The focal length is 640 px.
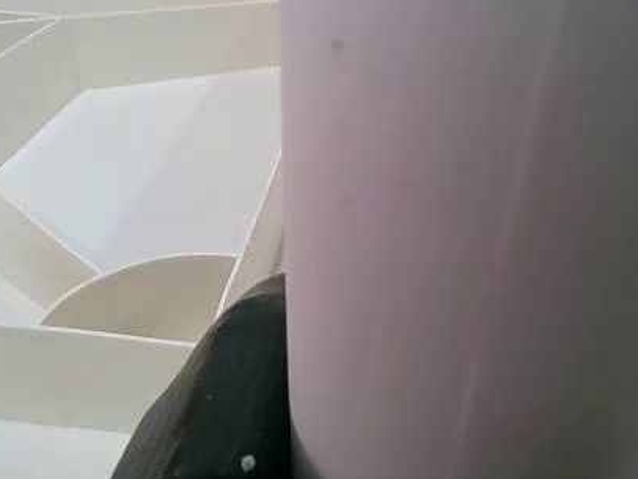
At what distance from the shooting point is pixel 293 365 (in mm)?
59

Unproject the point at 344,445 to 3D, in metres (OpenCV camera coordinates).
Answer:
(0.002, 0.018, 0.055)

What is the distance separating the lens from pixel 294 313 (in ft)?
0.188

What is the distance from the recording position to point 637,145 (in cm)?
4.2

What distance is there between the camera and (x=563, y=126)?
0.042 m

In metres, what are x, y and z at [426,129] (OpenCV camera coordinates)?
(0.008, -0.008, 0.045)

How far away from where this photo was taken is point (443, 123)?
44 mm

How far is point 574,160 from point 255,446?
0.036m

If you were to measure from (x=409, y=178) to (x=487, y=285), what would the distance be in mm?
11

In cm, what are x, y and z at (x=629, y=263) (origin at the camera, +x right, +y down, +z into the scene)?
(2.4, 0.2, 4.7)

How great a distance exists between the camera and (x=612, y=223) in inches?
1.78

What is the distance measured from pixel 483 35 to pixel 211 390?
0.133ft

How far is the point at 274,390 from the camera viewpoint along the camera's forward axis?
6.2 cm

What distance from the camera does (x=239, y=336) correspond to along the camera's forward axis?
66mm

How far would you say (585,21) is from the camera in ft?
0.125
